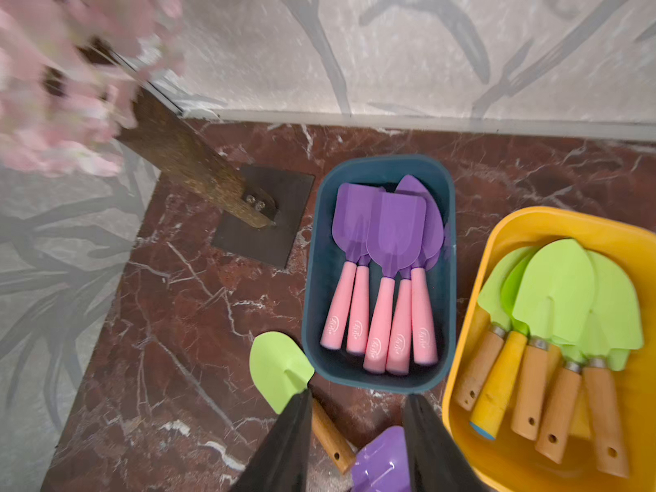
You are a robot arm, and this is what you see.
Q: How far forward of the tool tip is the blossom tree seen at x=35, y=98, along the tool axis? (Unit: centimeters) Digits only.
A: 10.0
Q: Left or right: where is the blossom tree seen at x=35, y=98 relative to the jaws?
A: left
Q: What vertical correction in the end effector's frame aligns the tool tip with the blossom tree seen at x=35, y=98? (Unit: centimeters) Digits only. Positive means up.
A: 8.8
